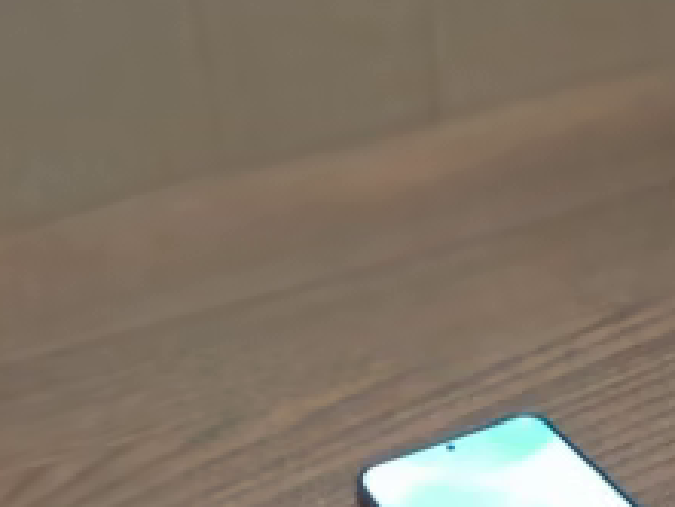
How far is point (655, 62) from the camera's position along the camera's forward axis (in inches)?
28.39

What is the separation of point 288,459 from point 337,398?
43 millimetres

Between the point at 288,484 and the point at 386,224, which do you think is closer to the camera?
the point at 288,484

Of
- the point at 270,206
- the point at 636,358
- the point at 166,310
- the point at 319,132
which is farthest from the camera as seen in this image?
the point at 319,132

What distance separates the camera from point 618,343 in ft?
1.421

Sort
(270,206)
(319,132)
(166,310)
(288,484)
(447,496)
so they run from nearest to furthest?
(447,496), (288,484), (166,310), (270,206), (319,132)

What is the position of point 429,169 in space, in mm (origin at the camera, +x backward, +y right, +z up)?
(-609, 52, 49)

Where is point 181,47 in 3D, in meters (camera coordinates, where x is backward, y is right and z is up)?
(-0.604, -0.096, 0.125)

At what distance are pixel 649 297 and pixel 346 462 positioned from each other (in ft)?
0.549

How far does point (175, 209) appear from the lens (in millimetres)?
599

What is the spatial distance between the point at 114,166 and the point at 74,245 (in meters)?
0.070

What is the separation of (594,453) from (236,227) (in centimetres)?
26.1

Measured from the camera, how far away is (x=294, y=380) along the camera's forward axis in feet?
1.409

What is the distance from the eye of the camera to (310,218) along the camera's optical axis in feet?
1.861

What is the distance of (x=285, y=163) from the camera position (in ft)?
2.109

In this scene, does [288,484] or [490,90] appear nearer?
[288,484]

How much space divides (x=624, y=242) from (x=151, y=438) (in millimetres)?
253

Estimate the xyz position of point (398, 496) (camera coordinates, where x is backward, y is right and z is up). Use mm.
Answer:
(-349, 20, -85)

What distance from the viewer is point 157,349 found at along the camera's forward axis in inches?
18.09

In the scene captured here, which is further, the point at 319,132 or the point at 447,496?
the point at 319,132

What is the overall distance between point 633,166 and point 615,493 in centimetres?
28.1

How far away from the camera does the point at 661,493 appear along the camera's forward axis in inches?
13.89

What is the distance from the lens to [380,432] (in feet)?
1.289
